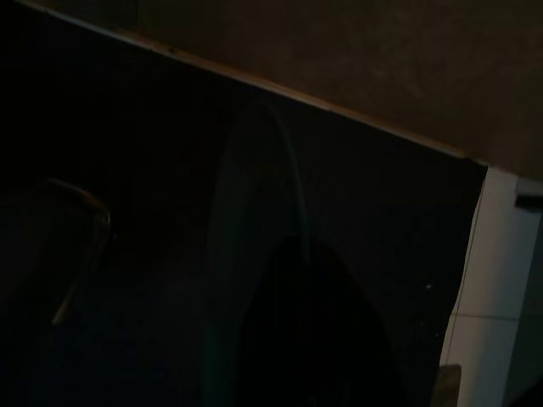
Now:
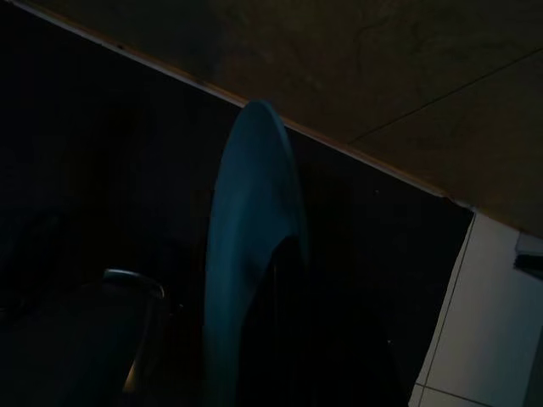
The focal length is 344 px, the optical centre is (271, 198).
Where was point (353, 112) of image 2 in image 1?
[424, 107]
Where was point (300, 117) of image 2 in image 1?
[358, 108]
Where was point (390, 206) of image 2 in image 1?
[426, 174]
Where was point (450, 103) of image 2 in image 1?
[533, 104]
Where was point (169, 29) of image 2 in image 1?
[258, 46]
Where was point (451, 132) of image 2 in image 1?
[515, 120]
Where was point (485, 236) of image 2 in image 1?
[495, 186]
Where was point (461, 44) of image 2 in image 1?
out of view
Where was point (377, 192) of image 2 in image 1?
[416, 164]
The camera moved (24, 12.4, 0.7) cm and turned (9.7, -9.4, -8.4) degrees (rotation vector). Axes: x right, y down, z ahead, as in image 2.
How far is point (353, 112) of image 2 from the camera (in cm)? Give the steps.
Same point in image 1: (424, 107)
Lens distortion: small
Without the rotation = (424, 107) rotated by (-9.7, 9.4, 8.4) degrees = (501, 190)
Parallax in x = 501 - 353 = 148 px
Pixels from centre = 501 - 271 = 230 px
Depth = (focal length * move right - pixels from centre * move ahead) / parallax = (344 * 24 - 230 * 0.7) / 148 = (8256 - 161) / 148 = 8095 / 148 = 54.7 cm
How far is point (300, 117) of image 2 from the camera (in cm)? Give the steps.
Same point in image 1: (358, 108)
Lens distortion: small
Without the rotation = (358, 108) rotated by (-9.7, 9.4, 8.4) degrees = (426, 183)
Parallax in x = 426 - 300 = 126 px
Pixels from centre = 426 - 271 = 155 px
Depth = (focal length * move right - pixels from centre * move ahead) / parallax = (344 * 24 - 155 * 0.7) / 126 = (8256 - 108.5) / 126 = 8147.5 / 126 = 64.7 cm
